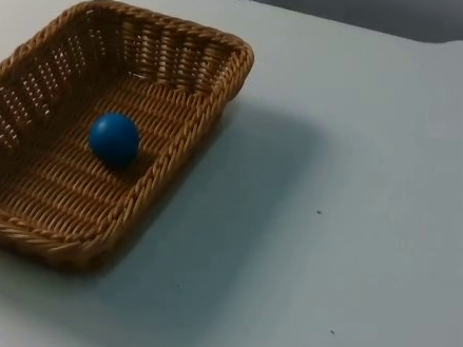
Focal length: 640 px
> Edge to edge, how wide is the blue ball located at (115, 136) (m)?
Just about 0.046 m.
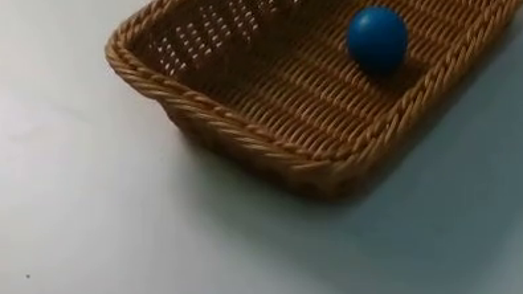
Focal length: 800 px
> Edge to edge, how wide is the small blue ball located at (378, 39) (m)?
Just about 0.041 m.
